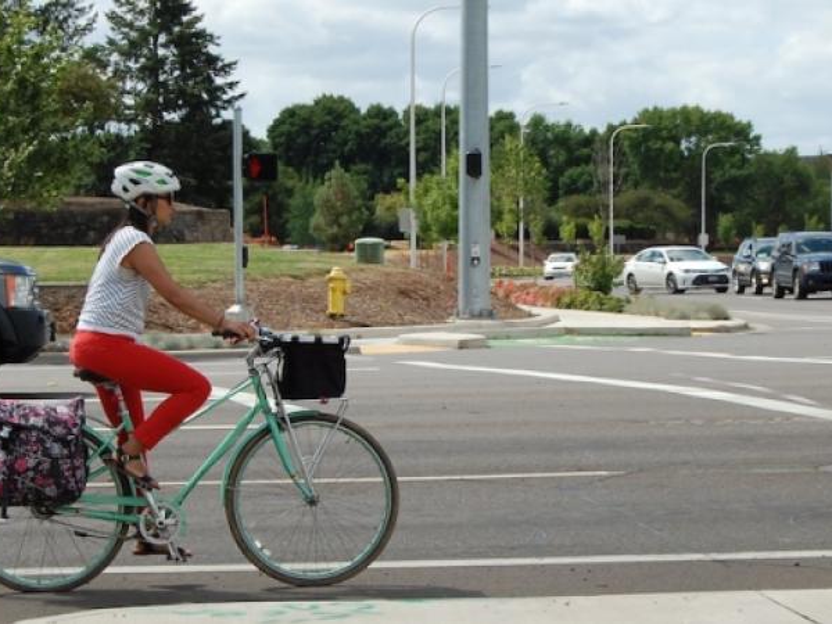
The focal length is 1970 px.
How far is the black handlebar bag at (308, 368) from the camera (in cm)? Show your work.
Endpoints: (279, 367), (347, 367)
Actual size ≈ 25.6 cm
Apparent size = 347 - 279 = 68 px
Depth = focal length × actual size / apparent size = 1970 × 25.6 / 68 = 741.6 cm
